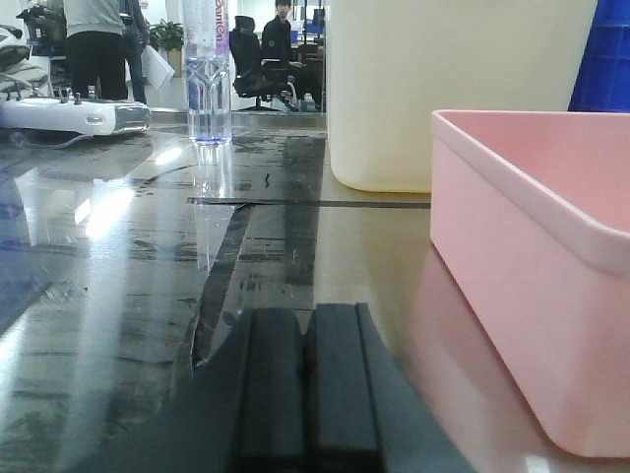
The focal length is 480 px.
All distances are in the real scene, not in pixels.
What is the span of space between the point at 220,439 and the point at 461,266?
0.871 ft

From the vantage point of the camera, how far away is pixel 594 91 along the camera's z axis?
49.3 cm

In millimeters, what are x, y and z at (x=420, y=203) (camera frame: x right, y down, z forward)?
(111, -10, 474)

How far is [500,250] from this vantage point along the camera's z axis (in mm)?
241

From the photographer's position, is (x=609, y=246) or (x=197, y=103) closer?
(x=609, y=246)

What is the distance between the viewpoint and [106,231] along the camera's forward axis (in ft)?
1.284

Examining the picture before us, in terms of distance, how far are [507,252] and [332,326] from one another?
162 mm

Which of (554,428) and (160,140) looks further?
(160,140)

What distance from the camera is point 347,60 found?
1.485 ft

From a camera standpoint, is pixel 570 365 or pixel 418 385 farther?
pixel 418 385

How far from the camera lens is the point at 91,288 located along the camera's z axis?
30.2 cm

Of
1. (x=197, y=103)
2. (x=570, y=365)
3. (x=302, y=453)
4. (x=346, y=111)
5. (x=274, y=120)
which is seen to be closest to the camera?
(x=302, y=453)

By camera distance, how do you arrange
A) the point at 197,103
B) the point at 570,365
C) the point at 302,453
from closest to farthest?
the point at 302,453 → the point at 570,365 → the point at 197,103

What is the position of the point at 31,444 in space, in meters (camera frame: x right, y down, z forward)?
(-0.105, 0.088, 0.186)

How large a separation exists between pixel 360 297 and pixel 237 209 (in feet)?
0.592

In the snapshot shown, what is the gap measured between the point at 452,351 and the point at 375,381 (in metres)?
0.187

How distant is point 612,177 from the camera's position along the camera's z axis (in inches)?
14.71

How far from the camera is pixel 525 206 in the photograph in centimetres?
20.7

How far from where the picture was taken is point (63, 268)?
32.6cm

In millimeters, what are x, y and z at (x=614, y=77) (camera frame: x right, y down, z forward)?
(294, -130, 470)

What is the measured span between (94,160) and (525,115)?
0.480 meters

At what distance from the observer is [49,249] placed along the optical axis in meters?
0.353

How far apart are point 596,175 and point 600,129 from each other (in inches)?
1.38
